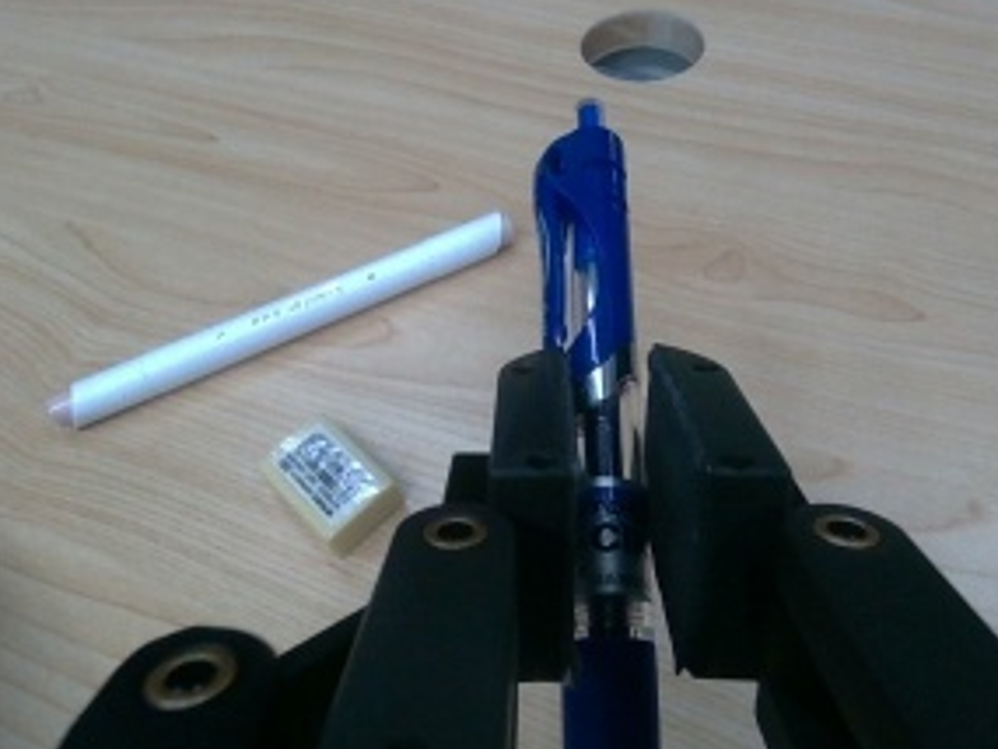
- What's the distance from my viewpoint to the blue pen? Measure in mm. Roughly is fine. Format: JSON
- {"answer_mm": 87}
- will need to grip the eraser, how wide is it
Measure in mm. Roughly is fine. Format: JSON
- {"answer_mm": 21}
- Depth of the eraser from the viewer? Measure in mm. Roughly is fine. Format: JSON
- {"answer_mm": 189}
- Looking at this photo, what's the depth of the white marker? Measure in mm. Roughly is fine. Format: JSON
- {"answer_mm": 227}
